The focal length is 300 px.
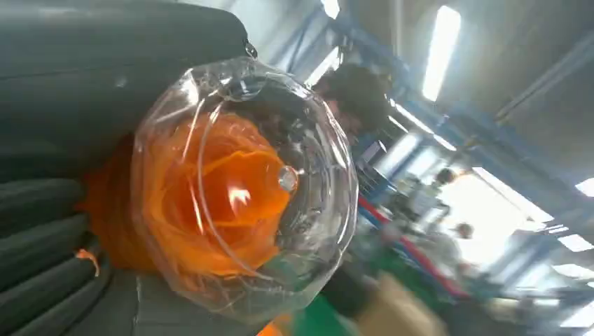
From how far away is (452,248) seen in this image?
3.097 meters

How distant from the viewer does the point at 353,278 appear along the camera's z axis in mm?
793

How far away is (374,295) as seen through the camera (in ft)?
2.608

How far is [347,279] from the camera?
0.792 m

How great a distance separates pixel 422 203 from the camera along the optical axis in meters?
3.043
